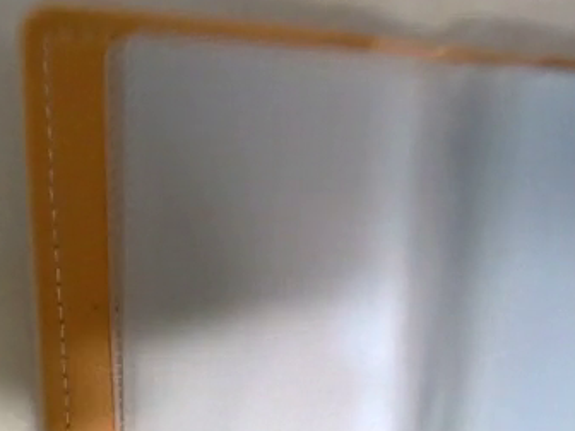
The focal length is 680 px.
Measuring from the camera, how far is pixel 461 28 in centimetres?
13.8

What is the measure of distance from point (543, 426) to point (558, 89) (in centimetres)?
7.7

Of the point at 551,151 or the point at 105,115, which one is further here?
the point at 551,151

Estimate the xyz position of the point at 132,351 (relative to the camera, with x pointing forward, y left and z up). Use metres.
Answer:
(0.115, 0.026, -0.023)

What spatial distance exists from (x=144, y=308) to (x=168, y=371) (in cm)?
1.2

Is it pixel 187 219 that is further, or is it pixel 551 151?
pixel 551 151

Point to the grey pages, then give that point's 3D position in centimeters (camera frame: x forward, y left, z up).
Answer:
(406, 293), at (13.0, -2.3, -1.5)

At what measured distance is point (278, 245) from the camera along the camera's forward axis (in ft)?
0.390

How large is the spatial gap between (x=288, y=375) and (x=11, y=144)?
2.38 inches

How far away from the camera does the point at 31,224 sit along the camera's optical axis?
4.35 inches

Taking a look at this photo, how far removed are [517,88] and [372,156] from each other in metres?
0.035

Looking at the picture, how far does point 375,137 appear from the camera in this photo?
0.407 feet

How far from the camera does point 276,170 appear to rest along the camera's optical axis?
11.8 cm

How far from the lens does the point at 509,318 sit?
0.464 feet

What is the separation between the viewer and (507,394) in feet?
0.475

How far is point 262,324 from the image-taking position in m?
0.120

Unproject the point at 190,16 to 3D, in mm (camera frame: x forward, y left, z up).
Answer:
(116, 16, 33)
